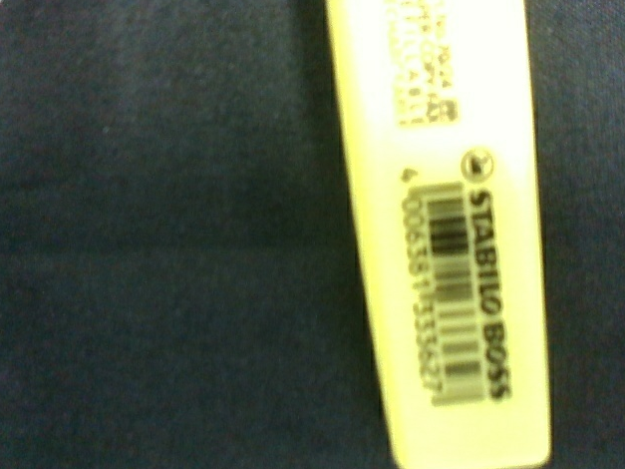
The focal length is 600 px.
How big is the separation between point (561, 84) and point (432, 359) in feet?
0.153

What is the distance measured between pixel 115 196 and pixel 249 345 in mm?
31

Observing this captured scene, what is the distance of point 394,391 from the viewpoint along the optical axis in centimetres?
8.3

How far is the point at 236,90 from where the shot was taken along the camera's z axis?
93 mm

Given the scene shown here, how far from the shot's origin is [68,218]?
94 mm

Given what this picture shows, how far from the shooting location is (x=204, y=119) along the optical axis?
9.4 cm

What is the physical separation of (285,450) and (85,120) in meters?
0.059

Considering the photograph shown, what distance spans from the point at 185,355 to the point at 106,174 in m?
0.031

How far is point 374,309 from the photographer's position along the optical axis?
84 mm

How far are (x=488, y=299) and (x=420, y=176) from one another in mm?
19

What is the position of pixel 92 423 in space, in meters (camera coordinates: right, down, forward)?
(-0.034, 0.029, 0.094)

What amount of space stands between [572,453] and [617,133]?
0.161 feet

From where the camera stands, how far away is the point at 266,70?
93mm

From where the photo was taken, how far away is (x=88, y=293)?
0.094 meters

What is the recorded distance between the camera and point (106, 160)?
0.308 feet

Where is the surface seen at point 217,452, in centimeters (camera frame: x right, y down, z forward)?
(-1.5, 3.3, 9.4)

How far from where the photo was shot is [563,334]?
0.093 metres

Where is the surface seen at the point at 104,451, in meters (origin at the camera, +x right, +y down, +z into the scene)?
(-0.032, 0.033, 0.094)
